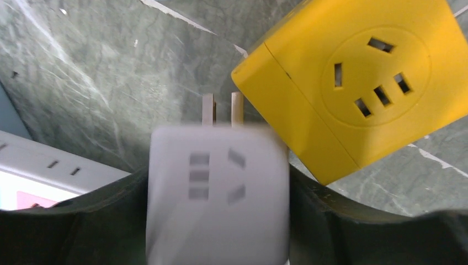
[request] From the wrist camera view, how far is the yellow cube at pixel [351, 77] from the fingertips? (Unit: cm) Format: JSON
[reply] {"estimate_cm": 9.4}
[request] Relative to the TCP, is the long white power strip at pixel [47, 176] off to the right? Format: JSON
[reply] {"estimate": false}
